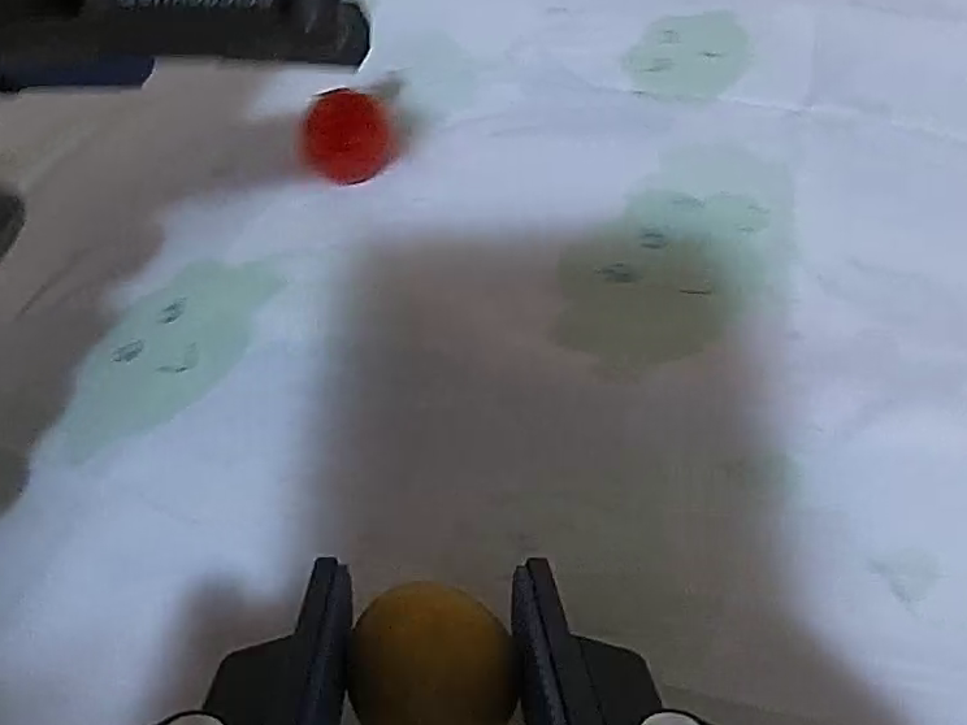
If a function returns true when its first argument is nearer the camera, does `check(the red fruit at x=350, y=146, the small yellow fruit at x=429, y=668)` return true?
No
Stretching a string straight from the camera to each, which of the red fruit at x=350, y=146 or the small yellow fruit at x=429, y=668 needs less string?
The small yellow fruit
